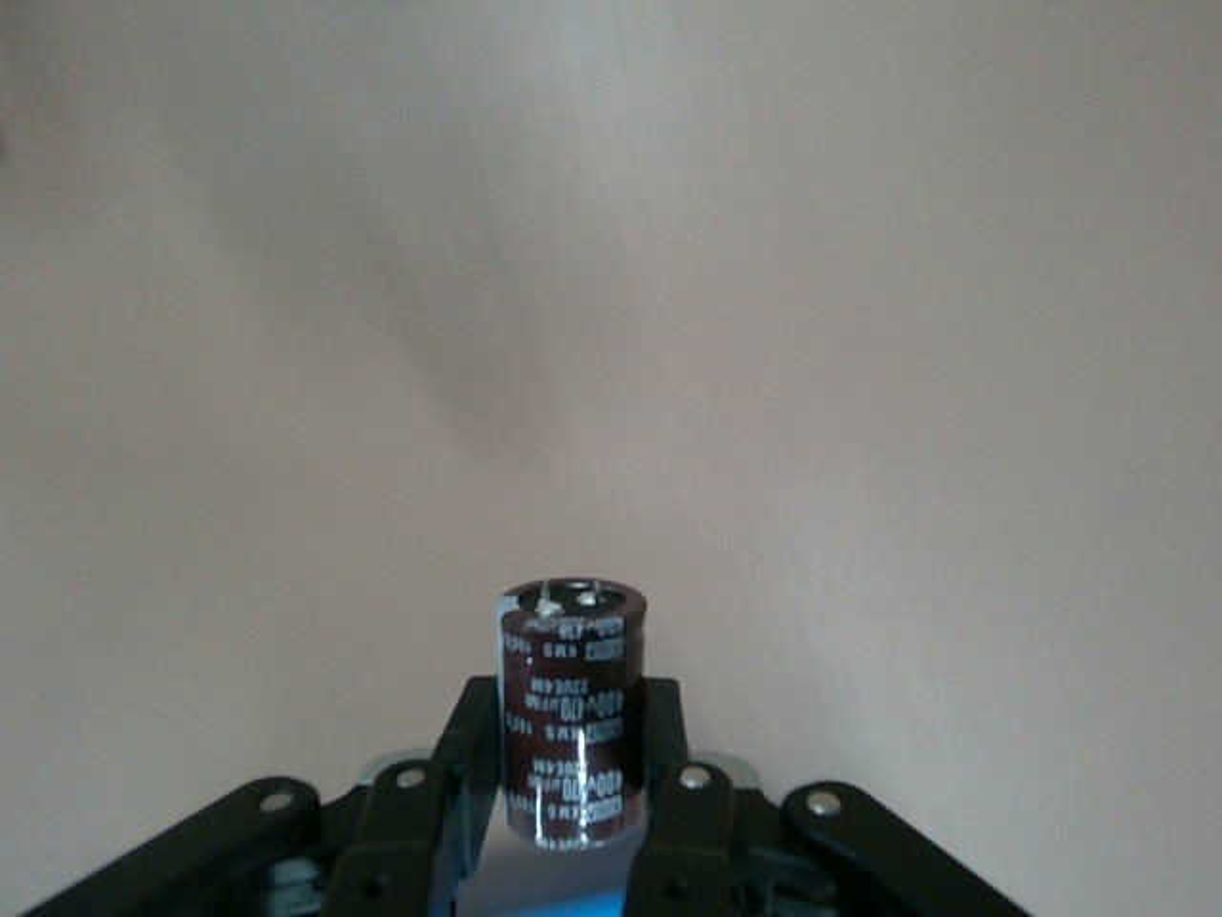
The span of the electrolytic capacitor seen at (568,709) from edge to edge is 2.6 cm.
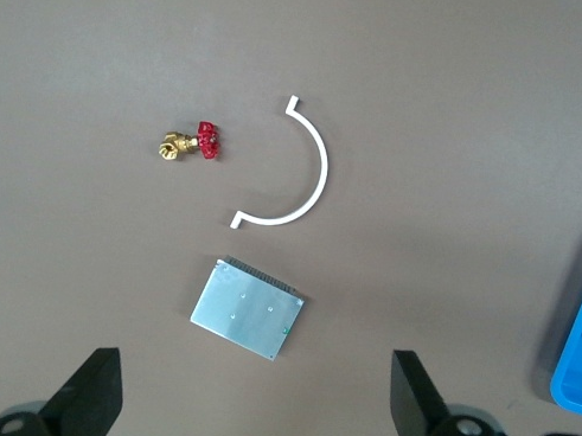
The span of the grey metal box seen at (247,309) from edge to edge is 13.4 cm.
